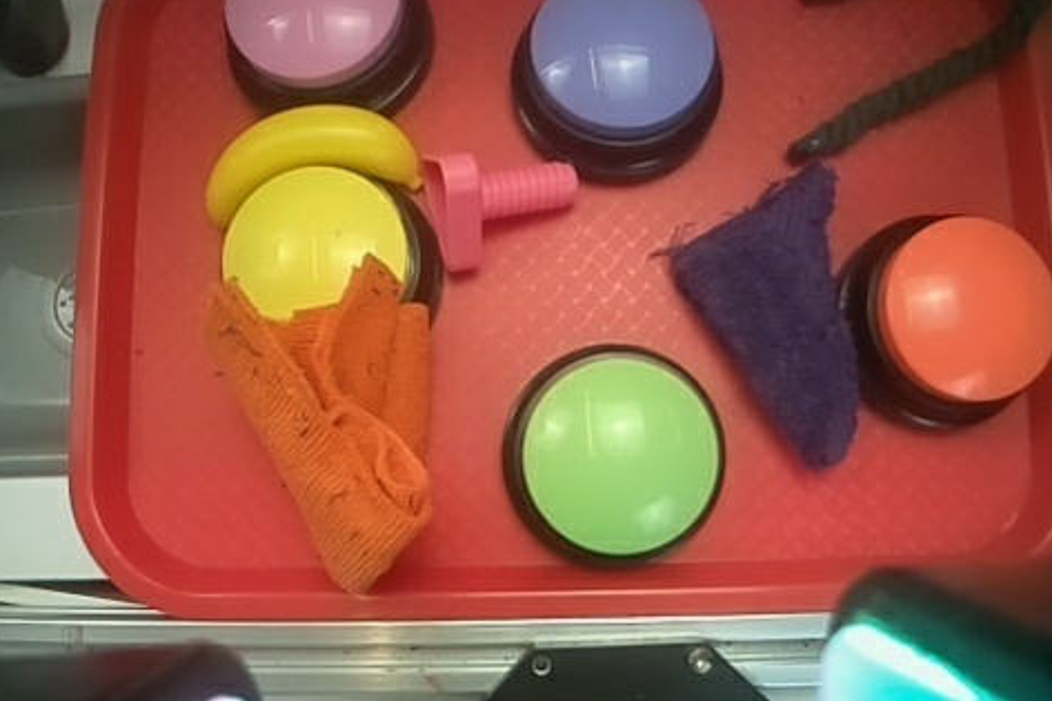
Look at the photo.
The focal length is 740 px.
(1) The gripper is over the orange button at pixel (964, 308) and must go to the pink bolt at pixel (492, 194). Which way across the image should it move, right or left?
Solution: left
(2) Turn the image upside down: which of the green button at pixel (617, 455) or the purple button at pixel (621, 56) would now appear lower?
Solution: the purple button
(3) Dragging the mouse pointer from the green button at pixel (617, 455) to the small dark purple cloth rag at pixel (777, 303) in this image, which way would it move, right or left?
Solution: right
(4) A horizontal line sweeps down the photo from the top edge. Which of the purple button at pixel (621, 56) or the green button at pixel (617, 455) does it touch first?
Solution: the purple button
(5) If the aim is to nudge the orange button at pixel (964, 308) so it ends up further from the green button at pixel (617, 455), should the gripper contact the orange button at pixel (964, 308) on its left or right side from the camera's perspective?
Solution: left
